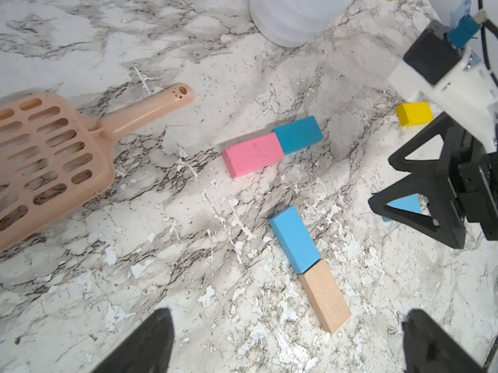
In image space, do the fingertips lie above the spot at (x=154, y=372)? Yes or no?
Yes.
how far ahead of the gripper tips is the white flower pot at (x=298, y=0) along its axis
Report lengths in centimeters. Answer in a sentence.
The gripper's remaining advance to be level with the white flower pot at (x=298, y=0) is 27.3 centimeters.
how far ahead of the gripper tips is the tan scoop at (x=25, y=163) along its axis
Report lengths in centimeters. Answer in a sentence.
The gripper's remaining advance to be level with the tan scoop at (x=25, y=163) is 12.0 centimeters.
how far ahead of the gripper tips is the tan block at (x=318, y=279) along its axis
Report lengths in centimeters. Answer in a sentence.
The gripper's remaining advance to be level with the tan block at (x=318, y=279) is 14.0 centimeters.
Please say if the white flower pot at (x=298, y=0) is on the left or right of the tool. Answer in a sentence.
In the photo, the white flower pot at (x=298, y=0) is found to the right of the gripper.
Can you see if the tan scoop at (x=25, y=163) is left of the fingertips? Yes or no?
Yes.
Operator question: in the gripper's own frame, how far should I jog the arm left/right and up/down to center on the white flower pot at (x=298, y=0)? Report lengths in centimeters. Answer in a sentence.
To center the white flower pot at (x=298, y=0) on the tool axis, the gripper moves 1.2 centimeters to the right and 9.3 centimeters up.
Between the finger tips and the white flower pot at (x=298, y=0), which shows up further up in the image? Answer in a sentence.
The white flower pot at (x=298, y=0) is further up in the image.
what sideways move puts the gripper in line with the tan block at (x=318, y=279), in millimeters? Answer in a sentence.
To line the gripper up with the tan block at (x=318, y=279), it needs to move 31 millimeters to the right.
